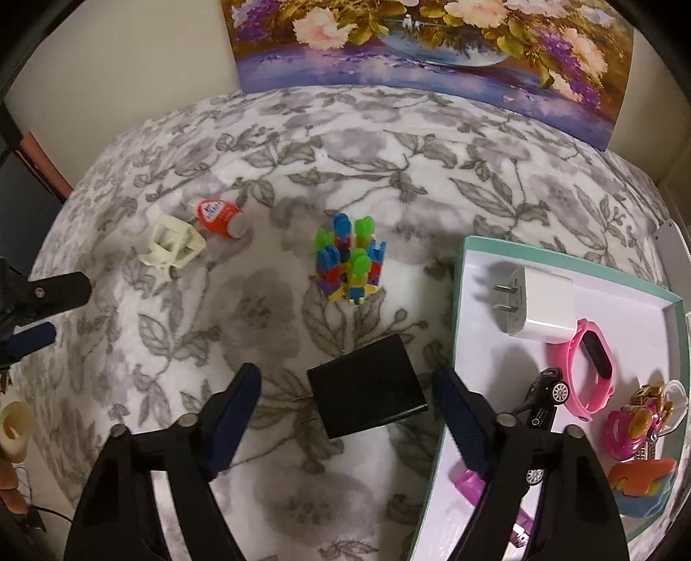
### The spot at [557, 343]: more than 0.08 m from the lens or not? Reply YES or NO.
YES

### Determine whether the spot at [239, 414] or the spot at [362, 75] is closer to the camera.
the spot at [239, 414]

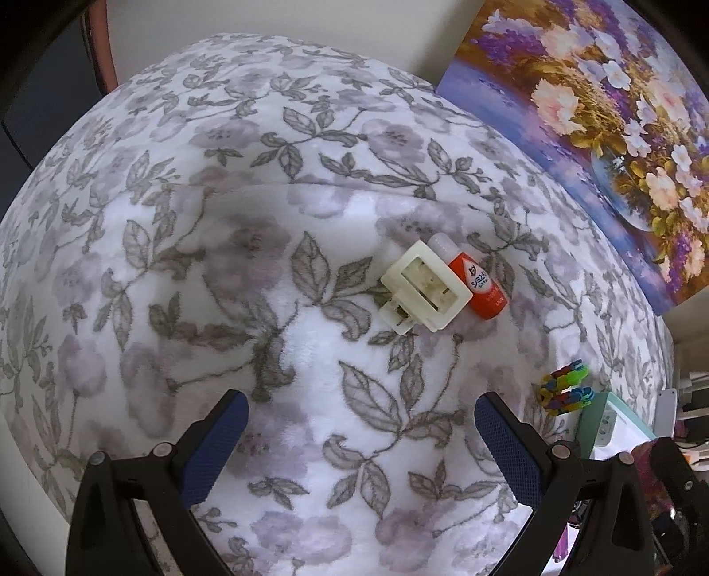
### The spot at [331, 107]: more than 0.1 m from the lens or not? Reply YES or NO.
YES

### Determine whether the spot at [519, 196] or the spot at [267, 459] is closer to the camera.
the spot at [267, 459]

